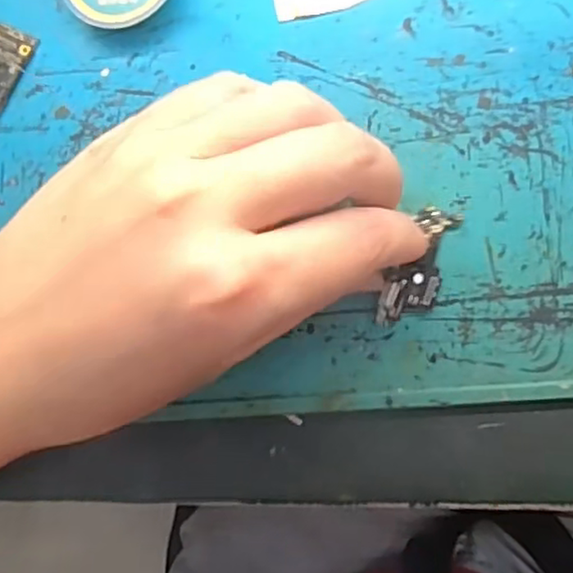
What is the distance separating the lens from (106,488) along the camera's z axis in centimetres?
23.6

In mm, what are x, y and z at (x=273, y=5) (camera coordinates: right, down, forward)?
(-5, -105, 226)

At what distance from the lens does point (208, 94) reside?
17.9 centimetres

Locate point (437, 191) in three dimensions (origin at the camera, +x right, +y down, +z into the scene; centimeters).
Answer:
(5.3, -3.4, 22.0)

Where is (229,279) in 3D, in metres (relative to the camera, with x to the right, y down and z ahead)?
(-0.014, -0.002, 0.151)

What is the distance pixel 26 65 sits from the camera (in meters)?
0.237

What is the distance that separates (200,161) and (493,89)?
11.7 cm

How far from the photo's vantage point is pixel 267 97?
6.86 inches

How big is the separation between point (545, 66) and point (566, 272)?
0.236 ft

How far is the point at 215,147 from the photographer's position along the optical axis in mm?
164

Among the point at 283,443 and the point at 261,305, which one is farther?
the point at 283,443

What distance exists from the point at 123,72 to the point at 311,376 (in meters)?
0.133

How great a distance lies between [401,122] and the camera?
22.2 centimetres

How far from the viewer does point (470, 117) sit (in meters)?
0.219

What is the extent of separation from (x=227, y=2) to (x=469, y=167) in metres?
0.109

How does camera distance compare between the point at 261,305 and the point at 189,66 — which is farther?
the point at 189,66

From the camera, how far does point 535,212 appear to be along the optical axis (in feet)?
0.709

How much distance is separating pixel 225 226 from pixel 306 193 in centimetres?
2.3

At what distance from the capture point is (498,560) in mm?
461

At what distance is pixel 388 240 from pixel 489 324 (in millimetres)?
63
